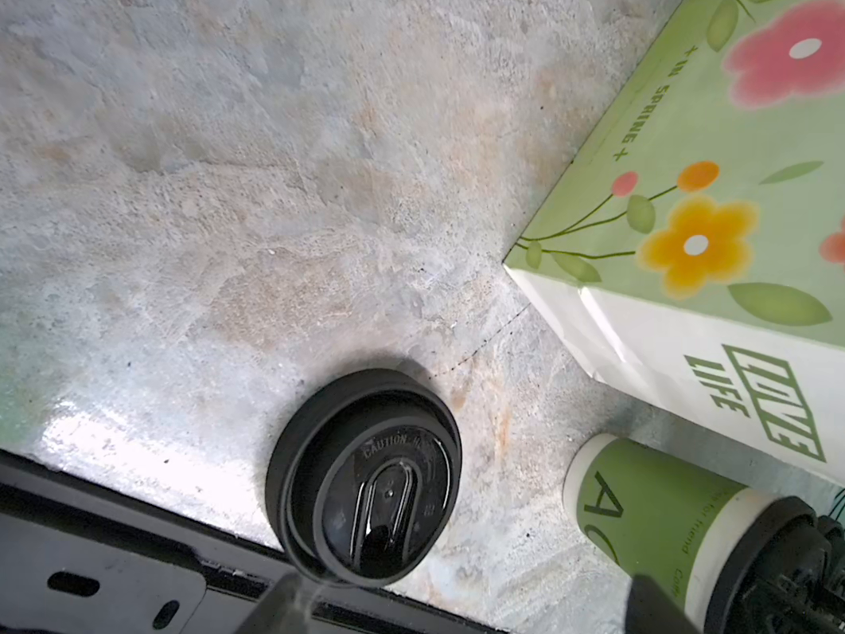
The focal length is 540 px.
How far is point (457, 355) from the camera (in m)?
0.28
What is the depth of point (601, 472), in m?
0.33
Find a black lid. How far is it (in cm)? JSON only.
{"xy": [363, 476], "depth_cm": 22.2}
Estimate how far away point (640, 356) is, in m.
0.26
